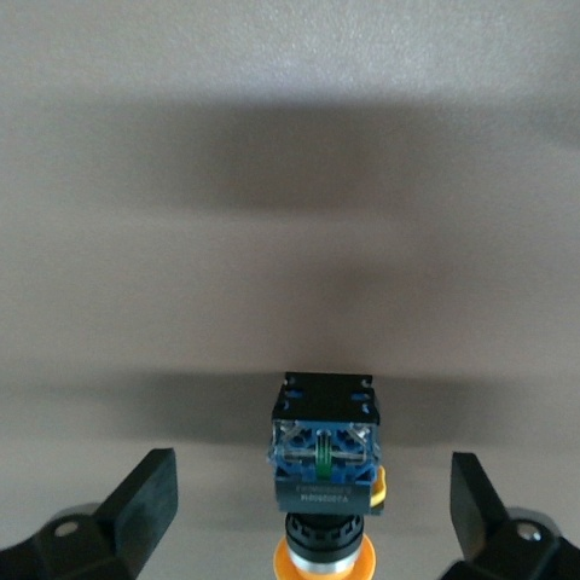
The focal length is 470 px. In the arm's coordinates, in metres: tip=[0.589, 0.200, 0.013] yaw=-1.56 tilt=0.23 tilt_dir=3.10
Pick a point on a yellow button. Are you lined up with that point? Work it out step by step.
Yellow button: at (324, 477)
Where the gripper would land: (317, 462)
Error right in the image ≈ 0.003 m
Error up in the image ≈ 0.002 m
Image right, in the arm's axes = (cos(yaw), sin(yaw)) = (cos(-1.56), sin(-1.56)) = (0.011, -1.000)
Image up, in the arm's axes = (-sin(yaw), cos(yaw)) = (1.000, 0.011)
Move = error right × image right + error up × image up = 0.003 × (0.011, -1.000) + 0.002 × (1.000, 0.011) = (0.002, -0.003) m
Target = tip + move = (0.589, 0.200) + (0.002, -0.003) = (0.591, 0.197) m
Distance to move = √(0.002² + (-0.003)²) = 0.004 m
Lined up (within 0.02 m)? 0.004 < 0.02, so yes
